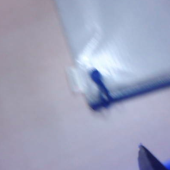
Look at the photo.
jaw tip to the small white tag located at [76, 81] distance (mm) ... 197
